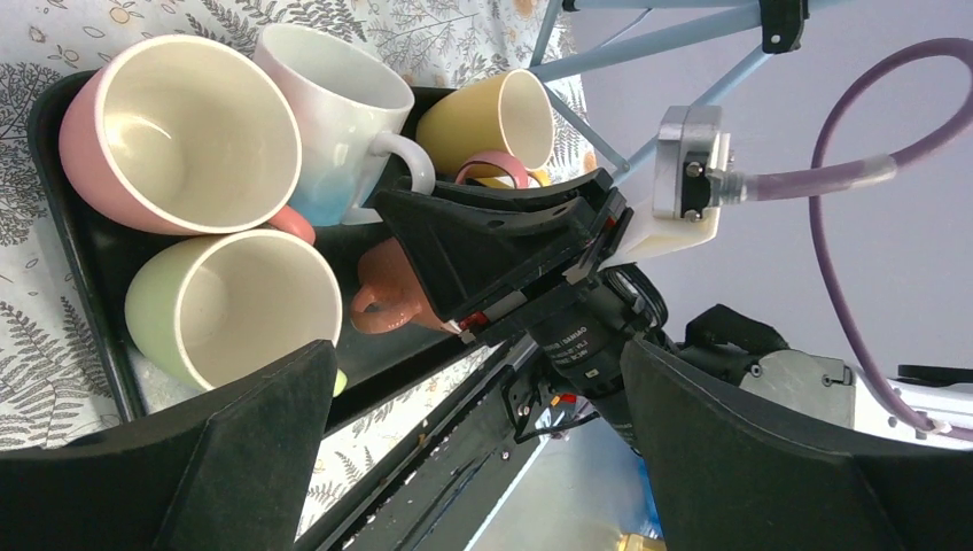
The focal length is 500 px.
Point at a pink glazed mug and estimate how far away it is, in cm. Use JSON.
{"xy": [180, 138], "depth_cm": 28.1}
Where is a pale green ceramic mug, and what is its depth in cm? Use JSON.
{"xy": [234, 295], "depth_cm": 29.3}
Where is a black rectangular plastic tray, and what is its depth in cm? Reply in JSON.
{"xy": [109, 249], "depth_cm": 26.1}
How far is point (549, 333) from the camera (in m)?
0.249
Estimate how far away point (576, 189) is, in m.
0.249
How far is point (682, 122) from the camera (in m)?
0.198
